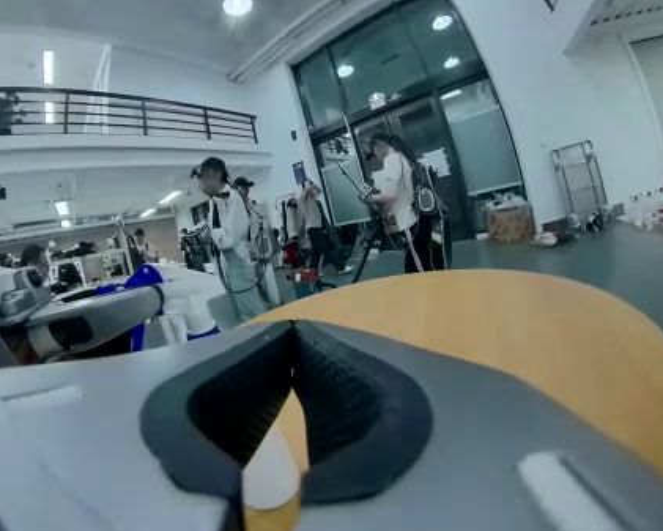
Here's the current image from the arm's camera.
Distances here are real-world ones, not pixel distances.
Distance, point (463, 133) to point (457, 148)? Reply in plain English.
The vector from point (463, 133) to point (457, 148) has a length of 22 cm.

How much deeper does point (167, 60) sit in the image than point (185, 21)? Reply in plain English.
The depth of point (167, 60) exceeds that of point (185, 21) by 36 cm.

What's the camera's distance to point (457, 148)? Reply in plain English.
The range from the camera to point (457, 148) is 266 cm.

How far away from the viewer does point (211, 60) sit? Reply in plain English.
Point (211, 60) sits 277 cm from the camera.

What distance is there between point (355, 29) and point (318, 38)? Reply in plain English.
As the crow flies, point (355, 29) to point (318, 38) is 59 cm.

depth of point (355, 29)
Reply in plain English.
The range from the camera to point (355, 29) is 249 cm.

